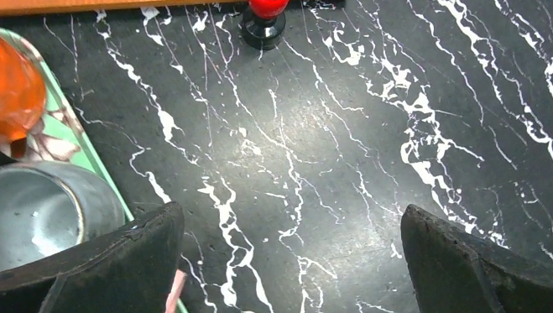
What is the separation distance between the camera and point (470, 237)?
0.335ft

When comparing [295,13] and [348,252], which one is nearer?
[348,252]

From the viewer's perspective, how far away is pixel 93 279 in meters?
0.085

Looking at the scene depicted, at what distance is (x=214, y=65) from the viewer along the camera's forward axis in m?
0.346

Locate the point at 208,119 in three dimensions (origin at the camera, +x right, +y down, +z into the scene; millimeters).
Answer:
(-62, -34, 339)

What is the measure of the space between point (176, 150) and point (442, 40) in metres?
0.292

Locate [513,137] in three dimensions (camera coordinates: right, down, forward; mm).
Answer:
(251, -21, 368)

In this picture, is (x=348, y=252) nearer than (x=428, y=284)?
No

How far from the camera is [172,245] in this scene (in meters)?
0.137

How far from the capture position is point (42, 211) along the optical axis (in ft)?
1.003

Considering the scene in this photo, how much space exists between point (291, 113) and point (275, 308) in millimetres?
179

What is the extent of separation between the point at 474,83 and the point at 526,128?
75 millimetres

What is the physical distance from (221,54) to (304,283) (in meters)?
0.226

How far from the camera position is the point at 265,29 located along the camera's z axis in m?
0.331

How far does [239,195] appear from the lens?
33.2cm

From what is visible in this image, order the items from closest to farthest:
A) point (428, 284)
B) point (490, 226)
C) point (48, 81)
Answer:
point (428, 284) → point (48, 81) → point (490, 226)

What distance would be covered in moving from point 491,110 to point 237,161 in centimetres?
26.9

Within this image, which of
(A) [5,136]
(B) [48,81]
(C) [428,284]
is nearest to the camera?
(C) [428,284]

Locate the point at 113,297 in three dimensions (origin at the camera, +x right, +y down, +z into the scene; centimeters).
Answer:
(-4.2, 3.6, 9.4)

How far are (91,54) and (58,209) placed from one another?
13.9 centimetres

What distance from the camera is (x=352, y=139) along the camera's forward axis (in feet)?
1.147

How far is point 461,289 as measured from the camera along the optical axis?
9.2 cm

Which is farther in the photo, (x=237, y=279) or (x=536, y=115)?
(x=536, y=115)
